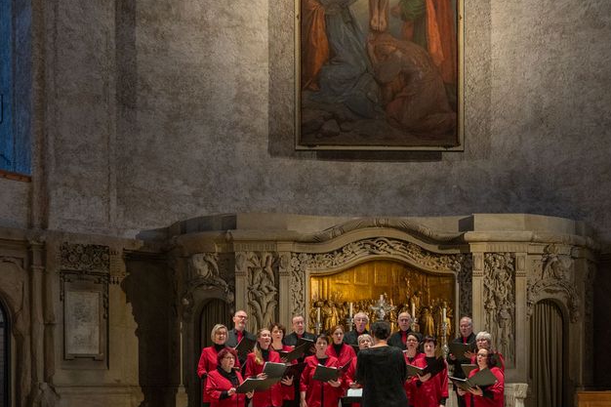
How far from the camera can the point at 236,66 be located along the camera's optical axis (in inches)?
845

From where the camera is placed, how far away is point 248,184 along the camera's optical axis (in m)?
21.2

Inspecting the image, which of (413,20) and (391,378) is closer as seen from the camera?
(391,378)

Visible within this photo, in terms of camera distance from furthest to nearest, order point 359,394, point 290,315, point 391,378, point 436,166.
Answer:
point 436,166, point 290,315, point 359,394, point 391,378

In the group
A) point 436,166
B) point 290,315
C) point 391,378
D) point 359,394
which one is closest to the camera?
point 391,378

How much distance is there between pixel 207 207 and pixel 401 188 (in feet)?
12.2

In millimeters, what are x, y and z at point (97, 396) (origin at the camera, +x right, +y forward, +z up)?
(-3564, 19083, -3318)

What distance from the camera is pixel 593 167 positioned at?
799 inches

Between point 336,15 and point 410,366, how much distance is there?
12.4 meters

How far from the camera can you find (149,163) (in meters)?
20.6

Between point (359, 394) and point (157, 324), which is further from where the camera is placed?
point (157, 324)

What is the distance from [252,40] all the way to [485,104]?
4.69 meters

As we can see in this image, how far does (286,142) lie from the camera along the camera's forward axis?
21.5 m

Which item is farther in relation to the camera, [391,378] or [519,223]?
[519,223]

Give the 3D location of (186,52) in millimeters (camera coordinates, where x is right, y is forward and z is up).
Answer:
(-2211, 21221, 2831)

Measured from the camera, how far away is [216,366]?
35.9 ft

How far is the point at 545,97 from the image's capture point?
2091cm

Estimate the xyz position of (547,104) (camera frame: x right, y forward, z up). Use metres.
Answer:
(4.60, 20.88, 1.89)

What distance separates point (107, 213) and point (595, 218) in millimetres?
8878

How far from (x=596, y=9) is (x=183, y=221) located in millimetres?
8603

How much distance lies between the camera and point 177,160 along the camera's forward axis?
2087 centimetres

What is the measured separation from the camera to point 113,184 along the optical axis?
20.1 m

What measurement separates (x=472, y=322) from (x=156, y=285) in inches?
229
